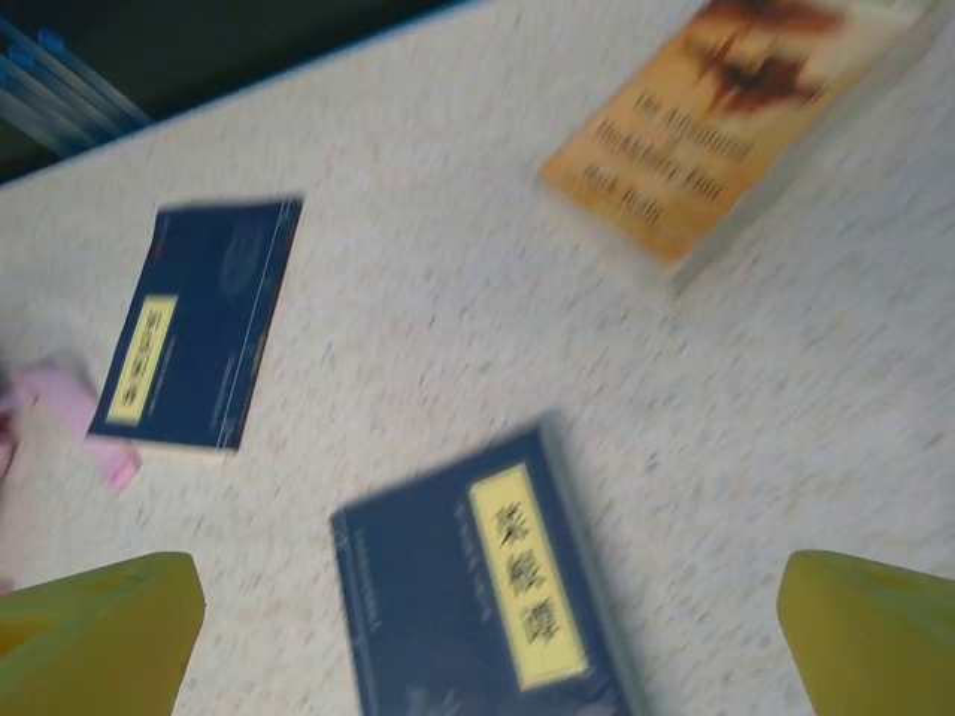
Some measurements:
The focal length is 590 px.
The fingertips lie closer to one of the book at (x=475, y=597) and the dark blue booklet at (x=181, y=381): the book.
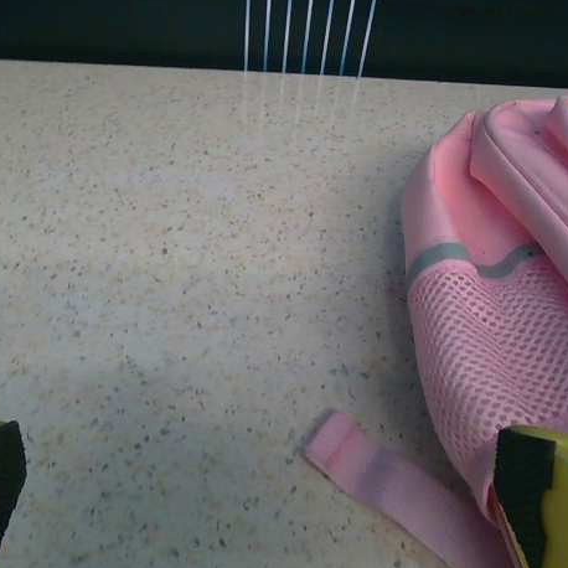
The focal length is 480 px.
The fingertips lie closer to one of the bag at (x=523, y=208) and the pink strap at (x=375, y=475): the pink strap.
